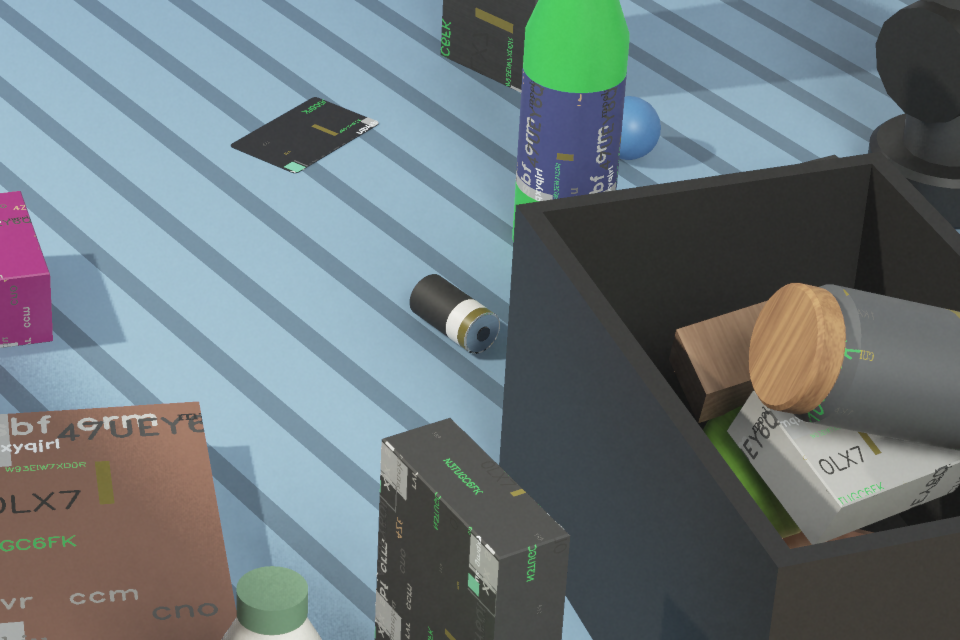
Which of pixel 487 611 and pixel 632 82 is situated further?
pixel 632 82

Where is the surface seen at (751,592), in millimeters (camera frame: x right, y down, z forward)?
(113, 113, 1149)

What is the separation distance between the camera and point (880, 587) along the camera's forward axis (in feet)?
3.76

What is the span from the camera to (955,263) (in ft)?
4.39

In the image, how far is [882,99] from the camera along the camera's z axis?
1.83m

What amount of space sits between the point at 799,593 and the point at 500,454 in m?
0.33

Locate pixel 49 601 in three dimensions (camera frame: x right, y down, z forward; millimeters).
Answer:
(-203, 133, 1305)

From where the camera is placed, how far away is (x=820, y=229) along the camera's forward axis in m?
1.42

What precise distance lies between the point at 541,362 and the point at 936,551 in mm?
271

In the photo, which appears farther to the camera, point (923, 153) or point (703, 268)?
point (923, 153)

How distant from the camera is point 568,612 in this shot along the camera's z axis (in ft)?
4.46

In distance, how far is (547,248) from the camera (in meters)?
1.32

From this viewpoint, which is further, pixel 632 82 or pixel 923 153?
pixel 632 82

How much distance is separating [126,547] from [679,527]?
0.29 m

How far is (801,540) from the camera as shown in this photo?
136.1 cm

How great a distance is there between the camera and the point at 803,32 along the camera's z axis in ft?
6.25

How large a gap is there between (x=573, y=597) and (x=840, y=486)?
0.558 ft
